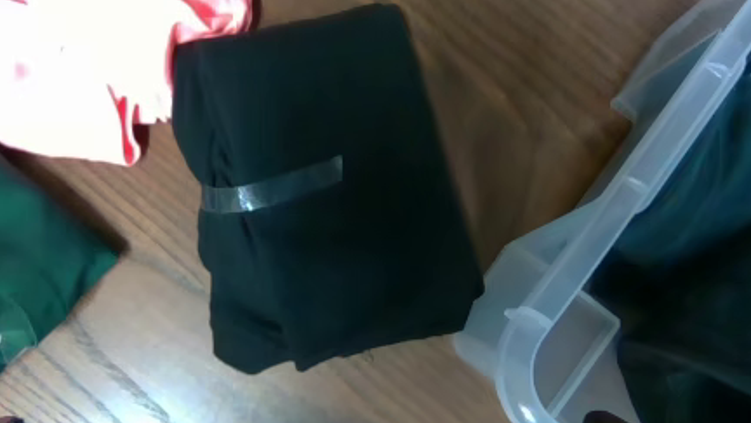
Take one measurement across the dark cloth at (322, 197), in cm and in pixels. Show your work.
True size ≈ 16.4 cm
Edges: (286, 25), (355, 352)
Apparent size = √((355 - 286)² + (352 - 25)²) = 334 px
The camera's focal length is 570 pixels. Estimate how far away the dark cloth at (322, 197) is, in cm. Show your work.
Distance from the camera = focal length · true size / apparent size = 570 · 16.4 / 334 = 28.0 cm
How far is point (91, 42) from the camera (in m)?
0.287
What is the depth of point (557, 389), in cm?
31.4
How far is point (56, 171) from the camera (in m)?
0.316
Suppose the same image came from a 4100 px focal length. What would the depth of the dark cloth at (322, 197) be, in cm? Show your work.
Distance from the camera = focal length · true size / apparent size = 4100 · 16.4 / 334 = 201.3 cm
